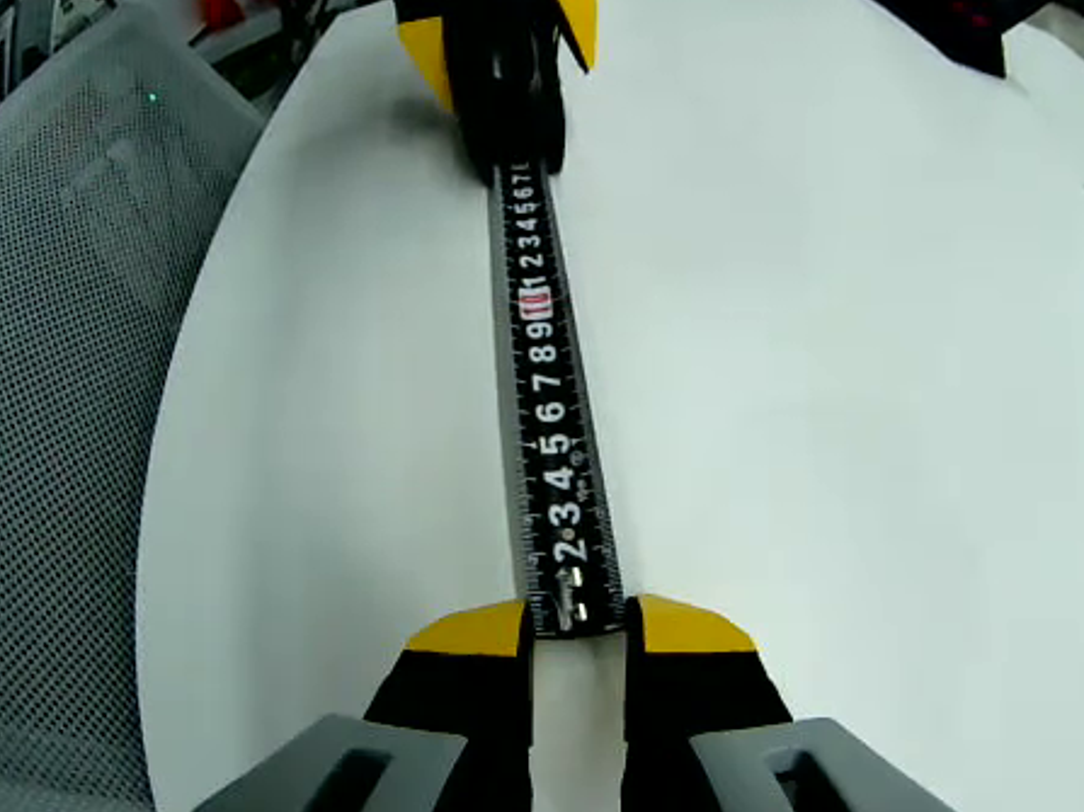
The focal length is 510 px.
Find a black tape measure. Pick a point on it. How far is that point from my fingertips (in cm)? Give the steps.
Where the fingertips would meet: pixel (595, 579), depth ≈ 12.5 cm
Black tape measure: pixel (551, 432), depth ≈ 14.5 cm
Ahead = object depth − fingertip depth = 14.5 − 12.5 = 2.0 cm
Right of the fingertips ≈ -1.2 cm
Down from the fingertips ≈ -3.7 cm
Total distance = √(ahead² + right² + down²) = √(2.0² + (-1.2)² + (-3.7)²) = 4.4 cm
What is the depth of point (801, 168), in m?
0.213
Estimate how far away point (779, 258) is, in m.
0.180
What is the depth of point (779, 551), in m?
0.125
